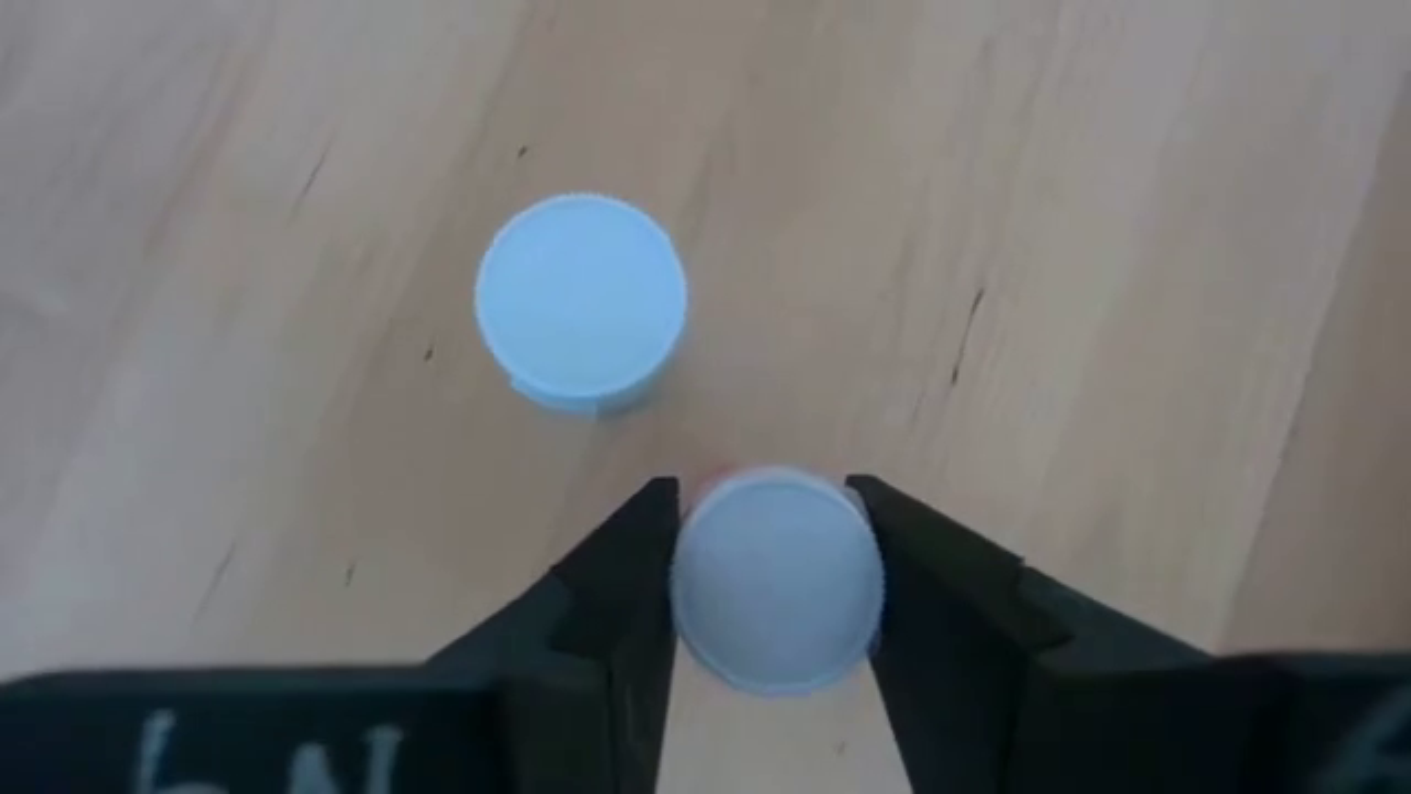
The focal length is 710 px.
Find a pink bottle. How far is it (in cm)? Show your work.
Pixel: (772, 578)
Endpoints: (778, 466), (778, 695)
Apparent size = 695 - 466 = 229 px
True size ~ 2.7 cm
Distance = focal length * true size / apparent size = 710 * 2.7 / 229 = 8.4 cm
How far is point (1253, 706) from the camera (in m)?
0.04
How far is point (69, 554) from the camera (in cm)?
14.0
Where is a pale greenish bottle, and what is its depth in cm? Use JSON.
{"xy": [580, 298], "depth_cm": 8.5}
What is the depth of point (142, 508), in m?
0.14
